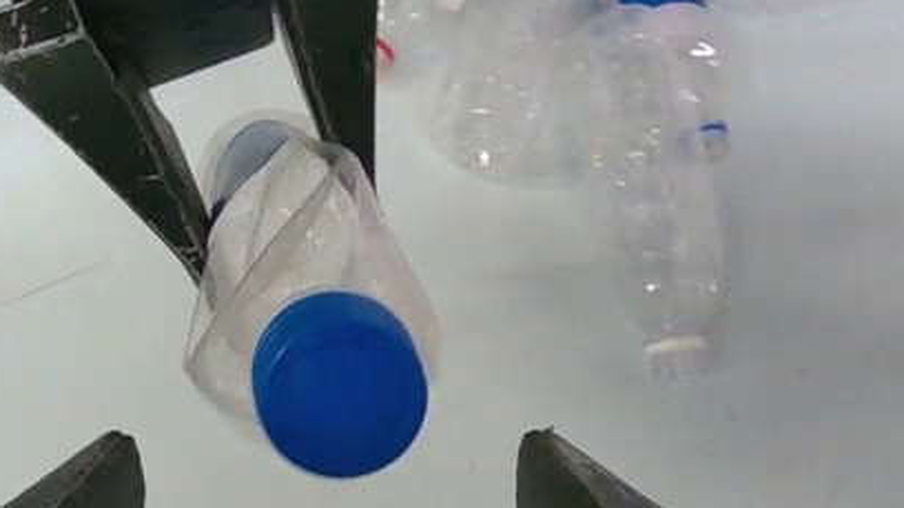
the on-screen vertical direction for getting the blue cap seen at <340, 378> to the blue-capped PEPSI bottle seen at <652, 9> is up
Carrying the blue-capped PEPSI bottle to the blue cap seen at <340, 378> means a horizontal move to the left in the frame.
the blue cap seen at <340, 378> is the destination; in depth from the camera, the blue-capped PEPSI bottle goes closer
